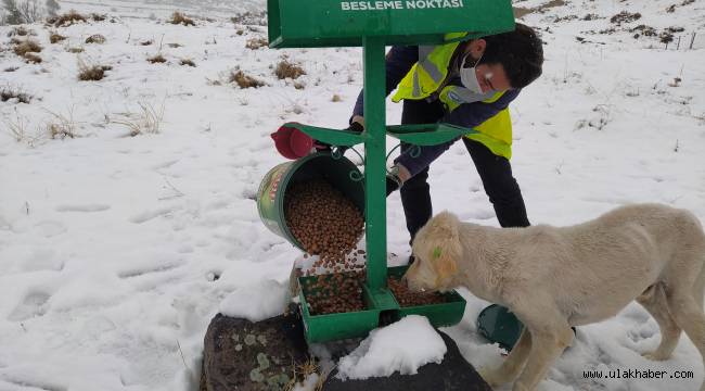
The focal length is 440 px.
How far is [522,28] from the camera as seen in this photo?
8.70 ft

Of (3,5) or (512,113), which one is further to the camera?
(3,5)

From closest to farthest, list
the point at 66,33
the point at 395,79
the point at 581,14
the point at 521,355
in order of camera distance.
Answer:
the point at 521,355 < the point at 395,79 < the point at 66,33 < the point at 581,14

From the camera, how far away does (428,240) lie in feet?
8.07

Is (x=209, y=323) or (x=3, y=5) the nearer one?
(x=209, y=323)

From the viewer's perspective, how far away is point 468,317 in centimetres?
320

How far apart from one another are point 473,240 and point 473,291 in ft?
0.99

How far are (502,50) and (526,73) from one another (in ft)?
0.62

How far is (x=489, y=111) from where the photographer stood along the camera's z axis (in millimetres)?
2902

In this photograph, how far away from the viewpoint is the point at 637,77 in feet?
31.1

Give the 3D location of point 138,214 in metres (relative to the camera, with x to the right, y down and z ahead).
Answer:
(-2.12, 0.19, 4.41)

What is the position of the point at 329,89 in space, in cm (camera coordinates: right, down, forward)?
(-47, -215, 905)

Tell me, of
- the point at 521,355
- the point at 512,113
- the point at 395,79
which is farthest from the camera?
the point at 512,113

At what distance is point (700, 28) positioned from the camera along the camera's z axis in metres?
14.9

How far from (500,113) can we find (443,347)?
1.69m

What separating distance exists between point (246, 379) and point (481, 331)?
1.59 meters

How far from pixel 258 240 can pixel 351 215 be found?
57.3 inches

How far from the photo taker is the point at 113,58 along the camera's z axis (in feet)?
32.3

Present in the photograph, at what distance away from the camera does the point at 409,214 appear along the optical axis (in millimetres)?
3727

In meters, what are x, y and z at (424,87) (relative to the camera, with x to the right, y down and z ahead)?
(0.50, -0.75, 3.09)

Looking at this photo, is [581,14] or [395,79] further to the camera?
[581,14]

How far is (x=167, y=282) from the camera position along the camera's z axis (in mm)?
3467

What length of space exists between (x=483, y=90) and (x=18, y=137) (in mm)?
6154
